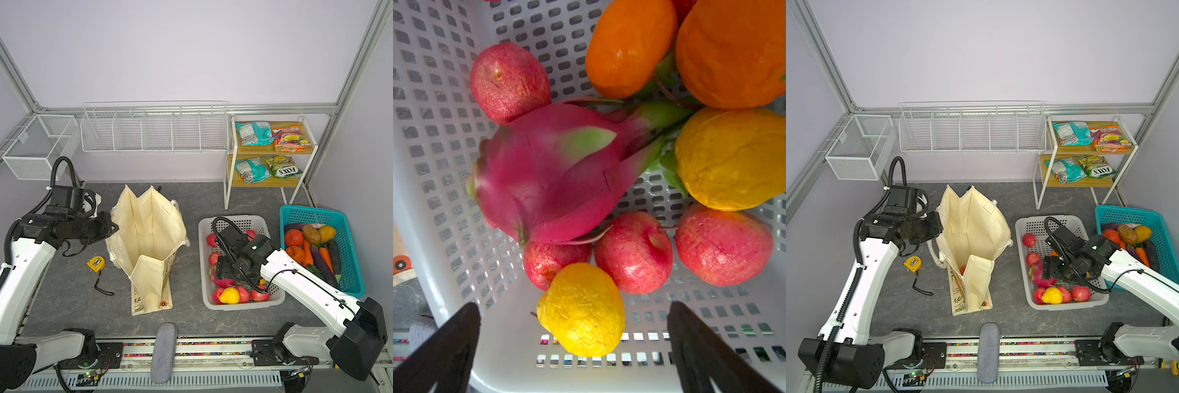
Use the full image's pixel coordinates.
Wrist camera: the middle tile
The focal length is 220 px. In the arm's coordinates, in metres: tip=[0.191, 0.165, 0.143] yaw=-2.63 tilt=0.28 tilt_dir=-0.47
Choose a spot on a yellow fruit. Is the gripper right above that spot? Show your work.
Yellow fruit: at (582, 309)
Spot straight below the gripper: (586, 237)
Gap right in the image: about 0.002 m
Gap up in the image: about -0.027 m
Image right, in the arm's axes = (cos(yaw), sin(yaw)) = (cos(-2.63), sin(-2.63)) = (-0.872, -0.490)
Image up, in the arm's axes = (-sin(yaw), cos(yaw)) = (0.490, -0.872)
Move = gap right * image right + gap up * image up = 0.002 * (-0.872, -0.490) + (-0.027) * (0.490, -0.872) = (-0.015, 0.023) m
Goal = tip + move = (0.191, 0.165) + (-0.015, 0.023) = (0.176, 0.188) m
Length of the move = sqrt((-0.015)^2 + 0.023^2) = 0.027 m
Lined up (within 0.02 m)? 0.027 >= 0.02, so no
